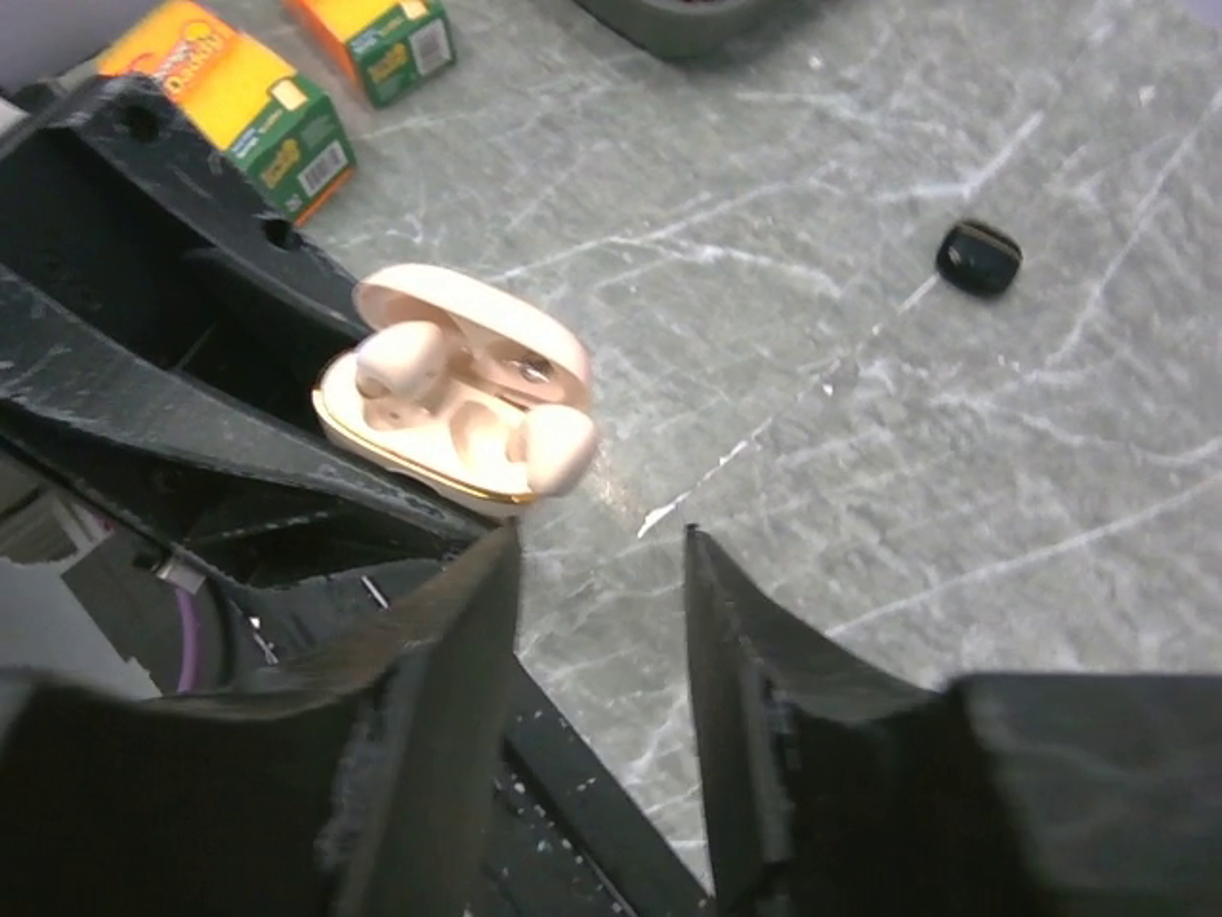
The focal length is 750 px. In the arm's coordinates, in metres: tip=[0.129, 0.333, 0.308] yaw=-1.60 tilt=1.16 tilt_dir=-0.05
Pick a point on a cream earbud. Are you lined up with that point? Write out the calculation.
Cream earbud: pixel (554, 440)
Where the gripper would land if it went straight down: (607, 632)
Gap right in the picture ≈ -0.009 m
Gap up in the picture ≈ 0.019 m
Picture right, in the arm's axes = (cos(yaw), sin(yaw)) = (cos(-1.60), sin(-1.60)) = (-0.029, -1.000)
Picture up, in the arm's axes = (-sin(yaw), cos(yaw)) = (1.000, -0.029)
Move = gap right × picture right + gap up × picture up = -0.009 × (-0.029, -1.000) + 0.019 × (1.000, -0.029) = (0.019, 0.008) m
New position = tip + move = (0.129, 0.333) + (0.019, 0.008) = (0.148, 0.341) m
Distance to move = √(0.019² + 0.008²) = 0.021 m
Lined up (within 0.02 m)? 0.021 ≥ 0.02, so no
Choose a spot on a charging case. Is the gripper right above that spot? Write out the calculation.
Charging case: pixel (516, 362)
Where the gripper would land if it went straight down: (607, 632)
Gap right in the picture ≈ -0.018 m
Gap up in the picture ≈ 0.038 m
Picture right, in the arm's axes = (cos(yaw), sin(yaw)) = (cos(-1.60), sin(-1.60)) = (-0.029, -1.000)
Picture up, in the arm's axes = (-sin(yaw), cos(yaw)) = (1.000, -0.029)
Move = gap right × picture right + gap up × picture up = -0.018 × (-0.029, -1.000) + 0.038 × (1.000, -0.029) = (0.039, 0.017) m
New position = tip + move = (0.129, 0.333) + (0.039, 0.017) = (0.168, 0.350) m
Distance to move = √(0.039² + 0.017²) = 0.043 m
Lined up (within 0.02 m)? 0.043 ≥ 0.02, so no
